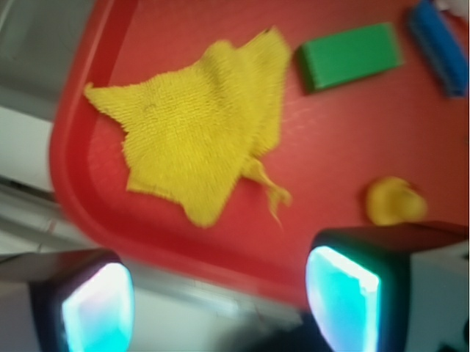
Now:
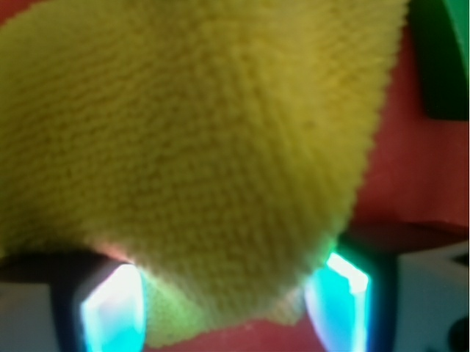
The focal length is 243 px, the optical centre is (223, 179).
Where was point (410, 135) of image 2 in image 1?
[301, 101]
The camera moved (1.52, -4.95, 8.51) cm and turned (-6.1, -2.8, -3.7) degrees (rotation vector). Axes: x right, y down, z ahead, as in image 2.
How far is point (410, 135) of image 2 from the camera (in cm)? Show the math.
Match in image 1: (301, 101)
Lens distortion: too large to triangulate
Depth ≈ 5.3 cm
